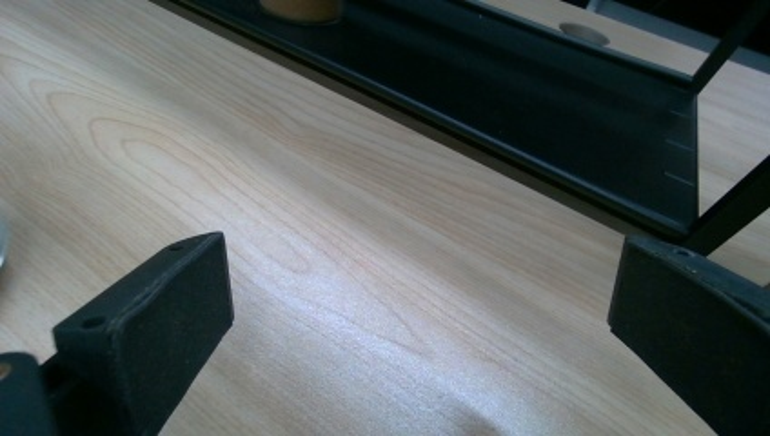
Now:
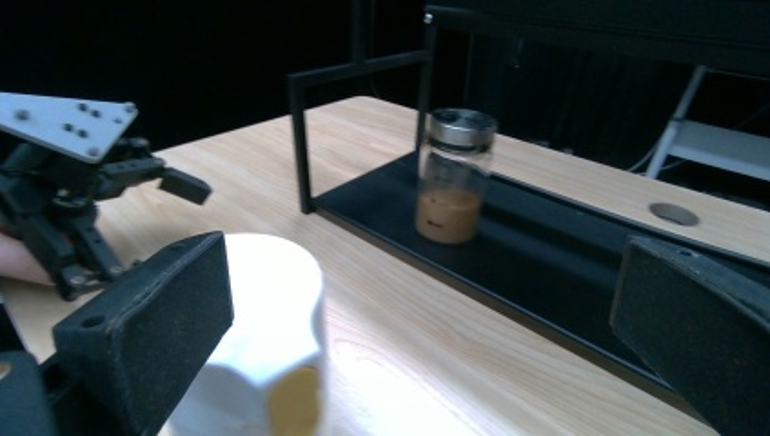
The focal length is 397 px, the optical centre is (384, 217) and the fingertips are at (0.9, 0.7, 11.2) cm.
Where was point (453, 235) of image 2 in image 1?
[304, 11]
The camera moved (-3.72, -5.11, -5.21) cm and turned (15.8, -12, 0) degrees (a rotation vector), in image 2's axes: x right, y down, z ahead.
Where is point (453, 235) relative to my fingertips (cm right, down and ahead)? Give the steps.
In image 1: (304, 11)
Lens distortion: small
Corrected for the turn = (304, 11) rotated by (-15.8, 12, 0) degrees = (392, 138)
Disparity in y = 138 - 235 = -97 px
Pixels from centre = 138 - 217 = -79 px
Depth = (focal length * move down - pixels from centre * move ahead) / disparity = (397 * (-5.11) - (-79) * (-5.21)) / (-97) = (-2028.67 - 411.59) / (-97) = -2440.26 / (-97) = 25.2 cm
Right of the camera = (x - centre x) * depth / focal length = (453 - 384) * 25.2 / 397 = 4.4 cm
Down from the camera = (y - centre y) * depth / focal length = (235 - 217) * 25.2 / 397 = 1.1 cm
From the fingertips = (right, down, depth) - fingertips = (4.4, 1.1, 25.2) - (0.9, 0.7, 11.2) = (3.5, 0.4, 14.0) cm
If I closed now, would that point be between the fingertips? no
